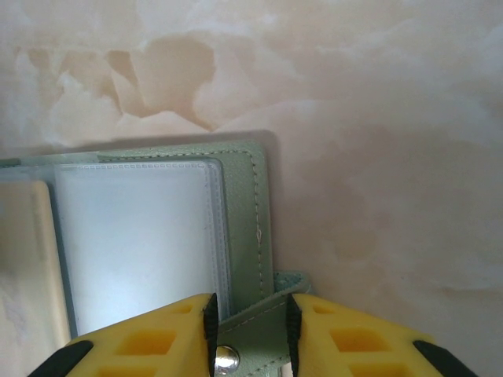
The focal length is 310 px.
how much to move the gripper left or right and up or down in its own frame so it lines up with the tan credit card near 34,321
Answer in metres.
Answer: It's 0.087 metres to the left and 0.027 metres down.
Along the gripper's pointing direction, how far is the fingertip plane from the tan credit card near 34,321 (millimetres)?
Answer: 18 millimetres or so.
